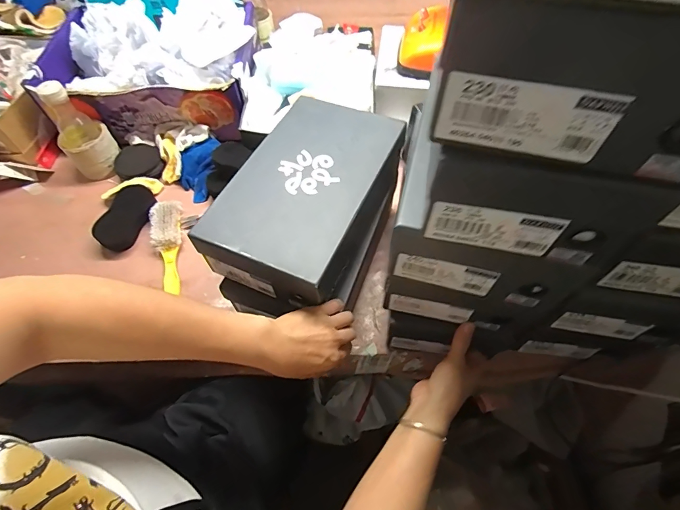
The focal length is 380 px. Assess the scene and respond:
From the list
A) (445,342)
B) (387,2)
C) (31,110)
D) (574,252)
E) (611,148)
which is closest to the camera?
(611,148)

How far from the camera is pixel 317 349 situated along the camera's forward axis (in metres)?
0.433

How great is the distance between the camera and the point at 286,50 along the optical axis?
2.780 ft

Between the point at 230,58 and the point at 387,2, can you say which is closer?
the point at 230,58

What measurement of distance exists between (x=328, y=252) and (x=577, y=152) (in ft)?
0.880

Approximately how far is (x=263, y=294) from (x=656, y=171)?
422 millimetres

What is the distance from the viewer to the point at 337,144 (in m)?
0.541

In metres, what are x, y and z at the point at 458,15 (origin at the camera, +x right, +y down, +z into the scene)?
(0.062, -0.124, 0.197)

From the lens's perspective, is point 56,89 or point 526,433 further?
point 526,433

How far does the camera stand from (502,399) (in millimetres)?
654

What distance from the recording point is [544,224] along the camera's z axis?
29.5cm

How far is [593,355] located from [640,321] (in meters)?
0.127

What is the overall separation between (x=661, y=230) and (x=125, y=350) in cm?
49.6

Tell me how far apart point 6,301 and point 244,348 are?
0.646ft

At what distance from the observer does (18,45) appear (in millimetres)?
847

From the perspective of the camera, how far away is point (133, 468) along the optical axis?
402 millimetres

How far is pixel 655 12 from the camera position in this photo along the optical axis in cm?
17.6

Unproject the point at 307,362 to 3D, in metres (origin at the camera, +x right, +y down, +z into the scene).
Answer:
(-0.036, 0.122, 0.431)

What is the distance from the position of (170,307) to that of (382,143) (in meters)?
0.348

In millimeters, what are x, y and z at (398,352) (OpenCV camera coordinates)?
(88, 148, 577)

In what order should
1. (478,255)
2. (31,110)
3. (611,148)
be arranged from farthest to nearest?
(31,110), (478,255), (611,148)

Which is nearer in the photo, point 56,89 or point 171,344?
point 171,344

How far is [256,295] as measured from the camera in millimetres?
532
